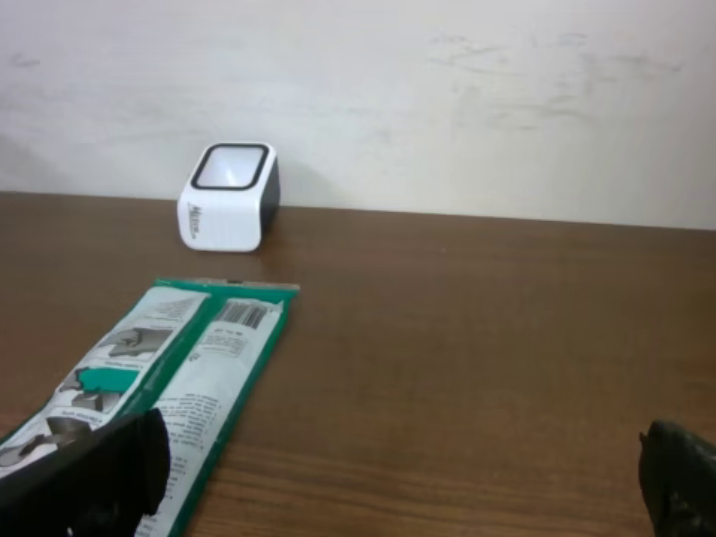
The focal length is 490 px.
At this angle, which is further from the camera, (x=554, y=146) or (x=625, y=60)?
(x=554, y=146)

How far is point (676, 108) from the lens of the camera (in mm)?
499

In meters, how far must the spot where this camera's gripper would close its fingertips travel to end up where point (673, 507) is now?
0.05

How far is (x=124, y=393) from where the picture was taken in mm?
330

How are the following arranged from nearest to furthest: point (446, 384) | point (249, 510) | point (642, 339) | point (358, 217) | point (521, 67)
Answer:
1. point (249, 510)
2. point (446, 384)
3. point (642, 339)
4. point (521, 67)
5. point (358, 217)

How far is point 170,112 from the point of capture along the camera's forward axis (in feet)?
2.06

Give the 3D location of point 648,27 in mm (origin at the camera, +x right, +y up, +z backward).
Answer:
(297, 246, -469)

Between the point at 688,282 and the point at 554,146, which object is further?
the point at 554,146

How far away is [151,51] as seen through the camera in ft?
1.95

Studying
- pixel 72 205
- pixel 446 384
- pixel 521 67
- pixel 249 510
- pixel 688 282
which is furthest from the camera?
pixel 72 205

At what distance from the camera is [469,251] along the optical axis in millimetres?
527

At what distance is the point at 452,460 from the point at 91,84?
62.6 cm

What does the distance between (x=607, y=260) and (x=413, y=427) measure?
0.32m

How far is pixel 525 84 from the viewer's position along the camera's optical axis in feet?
1.71

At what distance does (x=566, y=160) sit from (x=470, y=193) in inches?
4.64

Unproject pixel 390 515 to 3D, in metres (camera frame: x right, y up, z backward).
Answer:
(0.018, -0.135, -0.263)

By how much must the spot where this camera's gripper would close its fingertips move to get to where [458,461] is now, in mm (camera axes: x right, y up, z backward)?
(55, -83, -196)

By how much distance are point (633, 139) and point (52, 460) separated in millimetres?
601

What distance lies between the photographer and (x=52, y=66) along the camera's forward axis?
2.070 feet

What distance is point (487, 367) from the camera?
0.36m

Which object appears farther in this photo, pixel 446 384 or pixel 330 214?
pixel 330 214

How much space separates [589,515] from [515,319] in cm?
18.4

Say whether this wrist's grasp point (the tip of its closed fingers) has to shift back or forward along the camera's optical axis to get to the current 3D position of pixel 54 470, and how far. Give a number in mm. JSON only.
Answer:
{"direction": "back", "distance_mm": 22}

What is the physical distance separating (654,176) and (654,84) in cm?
10.6

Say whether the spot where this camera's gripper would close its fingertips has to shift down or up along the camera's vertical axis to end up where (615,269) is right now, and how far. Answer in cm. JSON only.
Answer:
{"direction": "up", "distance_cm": 3.4}

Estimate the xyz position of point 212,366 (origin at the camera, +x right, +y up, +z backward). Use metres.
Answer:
(-0.103, -0.070, -0.353)

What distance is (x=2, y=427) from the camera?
33.3cm
